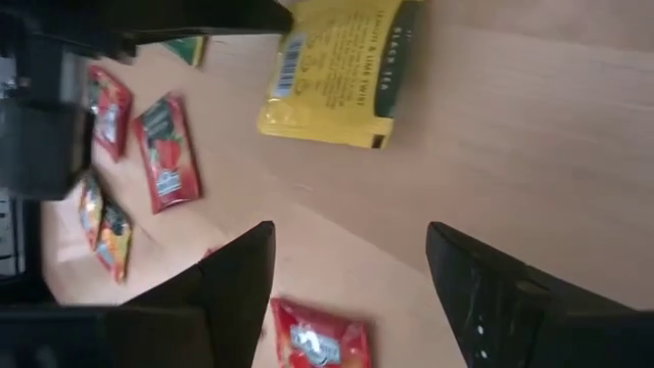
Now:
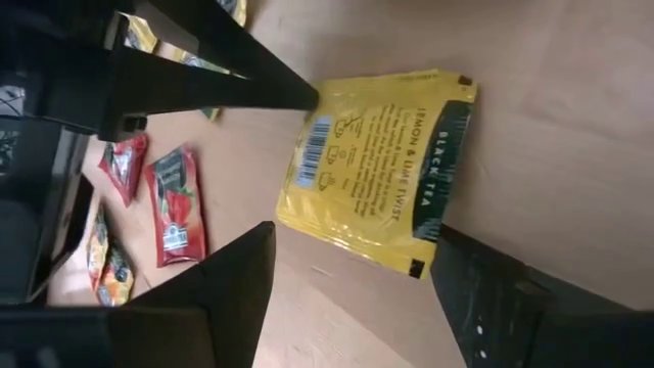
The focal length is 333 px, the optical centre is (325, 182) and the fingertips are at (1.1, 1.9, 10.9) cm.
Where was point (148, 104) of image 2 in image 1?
[147, 23]
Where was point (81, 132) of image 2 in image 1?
[81, 53]
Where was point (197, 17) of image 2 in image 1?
out of view
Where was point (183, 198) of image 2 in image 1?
[172, 144]
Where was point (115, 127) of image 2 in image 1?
[115, 44]
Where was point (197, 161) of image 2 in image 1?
[183, 106]
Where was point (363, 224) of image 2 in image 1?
[333, 115]
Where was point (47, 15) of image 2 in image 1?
out of view
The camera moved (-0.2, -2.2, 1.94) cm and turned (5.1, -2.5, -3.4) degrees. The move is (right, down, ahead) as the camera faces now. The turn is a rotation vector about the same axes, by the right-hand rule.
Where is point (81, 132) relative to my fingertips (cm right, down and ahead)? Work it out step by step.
Same point in image 1: (81, 53)
Lens distortion: small
With the camera's turn undone = (81, 53) rotated by (-5.1, 2.5, 3.4) degrees = (116, 76)
Disparity in y = 76 − 132 = -56 px
Pixels from centre = 76 − 182 = -106 px
Depth = (focal length × move down − pixels from centre × move ahead) ÷ disparity = (333 × (-2.2) − (-106) × 1.94) ÷ (-56) = (-732.6 − (-205.64)) ÷ (-56) = -526.96 ÷ (-56) = 9.4 cm
Right of the camera = (x − centre x) × depth ÷ focal length = (81 − 325) × 9.4 ÷ 333 = -6.9 cm
Down from the camera = (y − centre y) × depth ÷ focal length = (132 − 182) × 9.4 ÷ 333 = -1.4 cm
From the fingertips = (right, down, depth) − fingertips = (-6.9, -1.4, 9.4) − (1.1, 1.9, 10.9) = (-8.0, -3.3, -1.5) cm
Between the fingers? no
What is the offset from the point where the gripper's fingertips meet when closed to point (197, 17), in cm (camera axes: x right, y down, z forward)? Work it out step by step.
Same point in image 1: out of view, so can't triangulate
Estimated depth ≈ 11.2 cm
Right of the camera = (x − centre x) × depth ÷ focal length = (197 − 325) × 11.2 ÷ 333 = -4.3 cm
Down from the camera = (y − centre y) × depth ÷ focal length = (17 − 182) × 11.2 ÷ 333 = -5.5 cm
From the fingertips = (right, down, depth) − fingertips = (-4.3, -5.5, 11.2) − (1.1, 1.9, 10.9) = (-5.4, -7.4, 0.3) cm
Between the fingers? no
